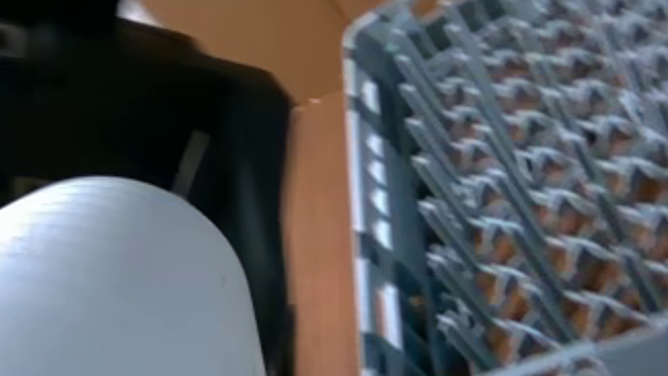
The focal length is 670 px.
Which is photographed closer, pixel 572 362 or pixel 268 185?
pixel 268 185

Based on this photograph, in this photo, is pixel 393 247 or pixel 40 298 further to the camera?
pixel 393 247

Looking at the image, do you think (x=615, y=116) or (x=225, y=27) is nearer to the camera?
(x=615, y=116)

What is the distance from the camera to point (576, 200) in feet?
1.697

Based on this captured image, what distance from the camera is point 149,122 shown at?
7.40 inches

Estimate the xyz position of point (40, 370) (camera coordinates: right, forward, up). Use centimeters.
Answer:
(-2.9, 6.3, -1.8)

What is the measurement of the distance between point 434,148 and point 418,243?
0.091 metres

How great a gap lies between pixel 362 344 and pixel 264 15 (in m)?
0.536

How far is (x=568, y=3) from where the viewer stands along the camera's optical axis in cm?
68.4

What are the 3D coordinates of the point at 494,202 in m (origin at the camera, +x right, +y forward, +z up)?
(0.130, 0.563, -0.013)

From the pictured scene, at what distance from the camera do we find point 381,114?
67.6 centimetres

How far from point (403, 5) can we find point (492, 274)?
33.7cm

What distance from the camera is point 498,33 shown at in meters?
0.707

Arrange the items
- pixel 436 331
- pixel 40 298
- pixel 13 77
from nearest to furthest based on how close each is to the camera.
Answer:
pixel 40 298 < pixel 13 77 < pixel 436 331

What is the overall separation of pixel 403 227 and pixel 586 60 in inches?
8.83

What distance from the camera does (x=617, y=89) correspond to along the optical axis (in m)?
0.574

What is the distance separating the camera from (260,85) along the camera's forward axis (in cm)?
19.0

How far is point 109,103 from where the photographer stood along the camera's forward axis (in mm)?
181

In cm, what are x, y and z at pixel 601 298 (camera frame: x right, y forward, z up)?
(17.2, 44.5, -7.3)

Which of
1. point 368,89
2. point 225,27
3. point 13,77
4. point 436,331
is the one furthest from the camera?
point 225,27

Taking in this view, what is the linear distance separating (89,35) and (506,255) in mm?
417

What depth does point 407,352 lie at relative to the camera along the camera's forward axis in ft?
1.512
